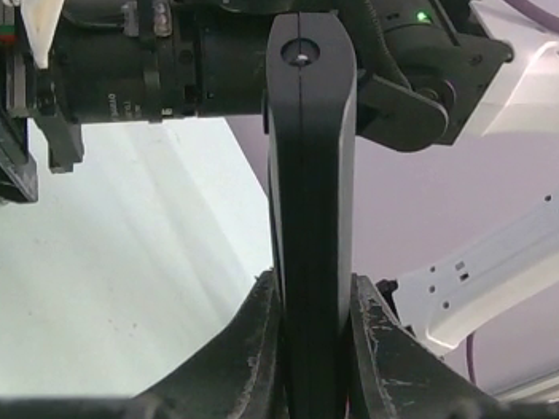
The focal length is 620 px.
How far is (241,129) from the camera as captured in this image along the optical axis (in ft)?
2.778

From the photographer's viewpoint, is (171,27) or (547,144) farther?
(547,144)

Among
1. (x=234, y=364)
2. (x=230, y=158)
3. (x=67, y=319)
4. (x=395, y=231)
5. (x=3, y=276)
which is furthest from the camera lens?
(x=395, y=231)

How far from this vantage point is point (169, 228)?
540 mm

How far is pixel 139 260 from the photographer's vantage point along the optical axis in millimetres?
479

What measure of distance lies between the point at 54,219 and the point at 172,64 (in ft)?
0.623

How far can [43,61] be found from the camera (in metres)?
0.243

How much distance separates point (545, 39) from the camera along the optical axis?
1.002 feet

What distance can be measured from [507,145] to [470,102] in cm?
53.0

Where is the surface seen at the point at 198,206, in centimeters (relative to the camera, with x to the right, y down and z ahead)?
(-7.8, -0.3, 61.1)

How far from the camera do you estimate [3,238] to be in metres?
0.366

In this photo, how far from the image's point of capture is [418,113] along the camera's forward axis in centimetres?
27.6

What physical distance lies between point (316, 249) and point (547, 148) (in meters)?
0.755

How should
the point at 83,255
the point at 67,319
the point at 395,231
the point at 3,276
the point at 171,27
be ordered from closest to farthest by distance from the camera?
the point at 171,27 < the point at 3,276 < the point at 67,319 < the point at 83,255 < the point at 395,231

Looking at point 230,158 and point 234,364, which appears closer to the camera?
point 234,364

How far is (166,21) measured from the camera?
264 millimetres

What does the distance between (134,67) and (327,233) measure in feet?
0.622

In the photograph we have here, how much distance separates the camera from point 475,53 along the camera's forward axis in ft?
0.907

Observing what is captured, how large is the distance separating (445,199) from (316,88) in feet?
2.501

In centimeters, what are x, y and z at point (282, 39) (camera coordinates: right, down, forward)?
(0.1, -2.7, 9.7)

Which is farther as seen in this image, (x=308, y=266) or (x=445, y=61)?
(x=445, y=61)

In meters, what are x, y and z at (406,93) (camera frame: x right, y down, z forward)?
(0.056, -0.051, 0.267)

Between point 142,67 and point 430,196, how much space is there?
2.032 ft
